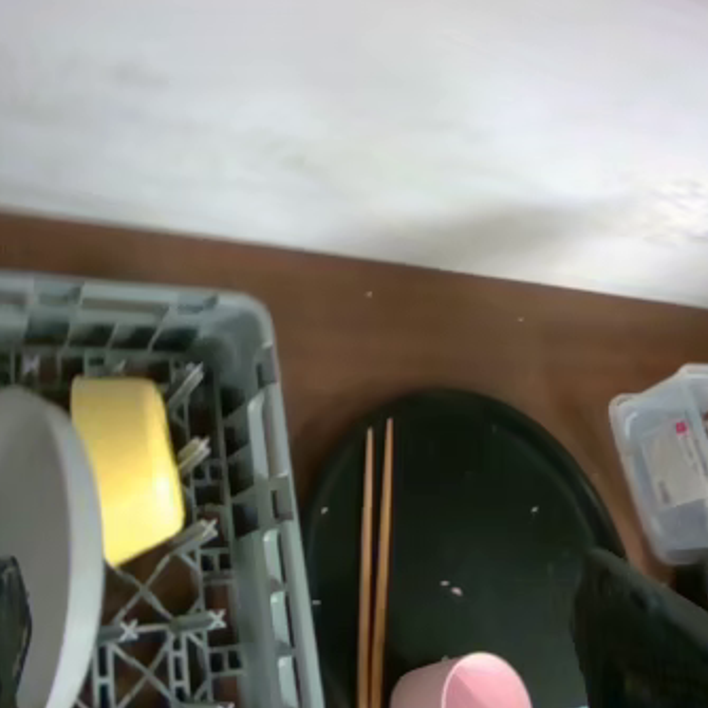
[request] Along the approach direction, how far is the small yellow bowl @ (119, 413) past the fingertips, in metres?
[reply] 0.266 metres.
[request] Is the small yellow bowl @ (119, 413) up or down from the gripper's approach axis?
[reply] Down.
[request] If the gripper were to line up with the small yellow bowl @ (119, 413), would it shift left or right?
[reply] Left.
